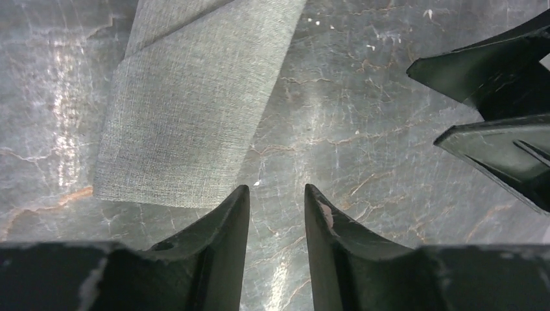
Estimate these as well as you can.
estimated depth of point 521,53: 195 mm.
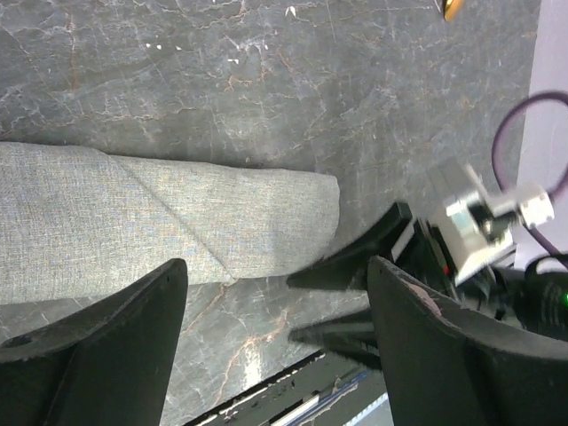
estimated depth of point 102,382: 77 mm.
